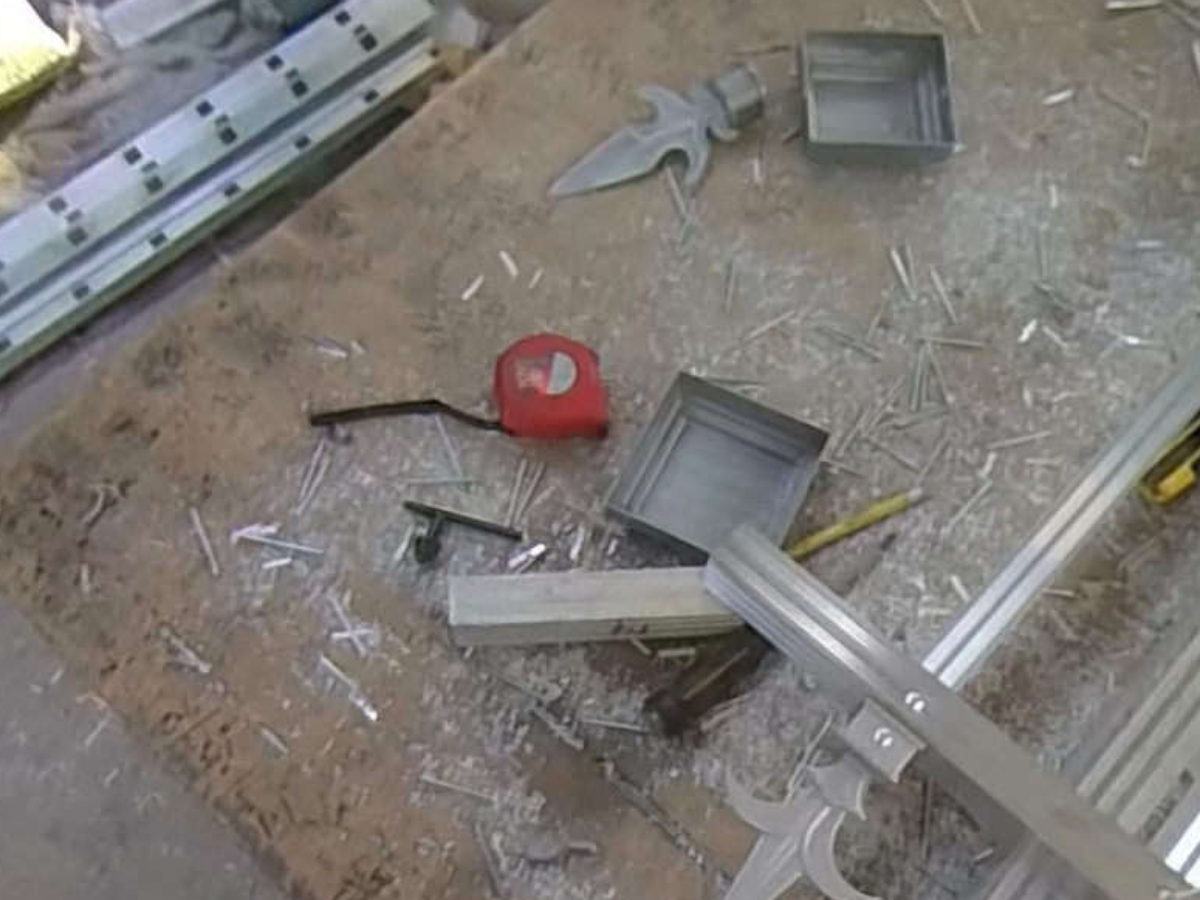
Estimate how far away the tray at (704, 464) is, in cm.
61.4
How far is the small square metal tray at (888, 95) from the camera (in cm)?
70.8
